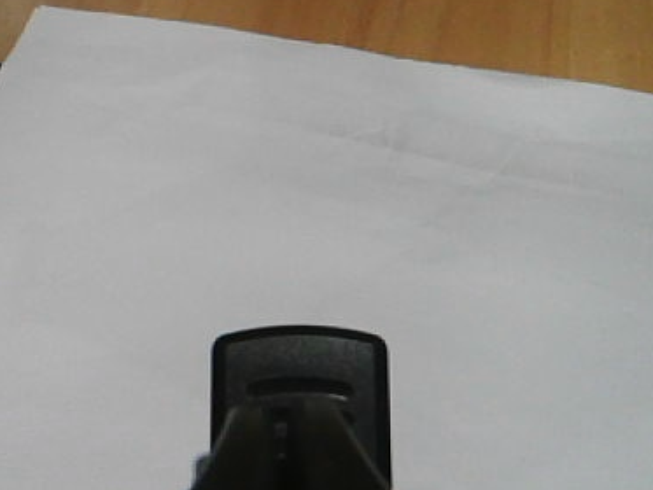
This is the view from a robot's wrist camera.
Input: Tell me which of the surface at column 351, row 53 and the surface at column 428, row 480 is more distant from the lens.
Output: surface at column 351, row 53
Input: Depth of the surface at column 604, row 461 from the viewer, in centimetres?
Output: 23.6
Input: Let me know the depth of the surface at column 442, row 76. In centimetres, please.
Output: 32.1
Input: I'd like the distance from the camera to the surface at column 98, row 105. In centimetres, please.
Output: 30.6
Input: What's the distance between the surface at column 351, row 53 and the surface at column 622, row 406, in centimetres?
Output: 15.8
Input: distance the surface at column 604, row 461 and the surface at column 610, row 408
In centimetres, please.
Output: 1.6
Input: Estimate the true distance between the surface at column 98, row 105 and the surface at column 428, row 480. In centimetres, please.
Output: 17.3
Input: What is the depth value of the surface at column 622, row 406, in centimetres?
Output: 24.4
